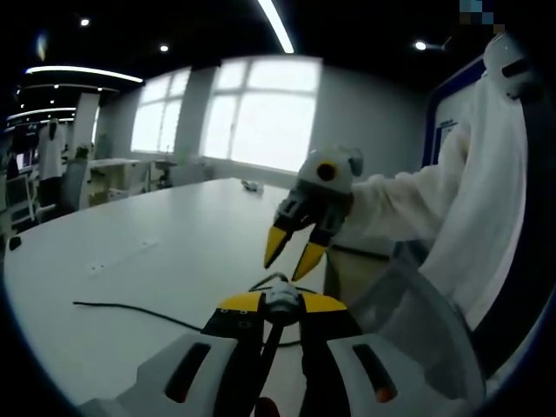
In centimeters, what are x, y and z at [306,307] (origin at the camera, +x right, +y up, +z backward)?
(1.4, -5.2, -8.8)

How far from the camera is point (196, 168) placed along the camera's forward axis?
5.414 ft

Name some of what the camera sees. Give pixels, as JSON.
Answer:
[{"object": "small pale cable gland", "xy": [280, 294]}]

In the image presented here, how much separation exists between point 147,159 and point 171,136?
849 mm

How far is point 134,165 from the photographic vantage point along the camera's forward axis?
2.34 meters

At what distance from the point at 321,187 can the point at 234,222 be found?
687 mm

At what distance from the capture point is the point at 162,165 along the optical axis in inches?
98.04

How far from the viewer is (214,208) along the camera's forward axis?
3.338 ft

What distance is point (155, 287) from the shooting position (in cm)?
35.6

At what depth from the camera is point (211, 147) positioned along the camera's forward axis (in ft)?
8.56

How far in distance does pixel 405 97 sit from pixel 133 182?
11.545 ft

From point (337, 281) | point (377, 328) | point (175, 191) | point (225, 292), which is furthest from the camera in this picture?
point (337, 281)

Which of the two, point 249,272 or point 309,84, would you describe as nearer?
point 249,272

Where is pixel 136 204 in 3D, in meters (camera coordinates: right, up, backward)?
(-0.808, 0.033, -0.802)

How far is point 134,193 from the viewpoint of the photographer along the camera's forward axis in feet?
5.06

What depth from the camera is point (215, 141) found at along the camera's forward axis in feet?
8.43

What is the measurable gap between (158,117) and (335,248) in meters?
3.94

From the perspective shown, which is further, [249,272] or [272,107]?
[272,107]
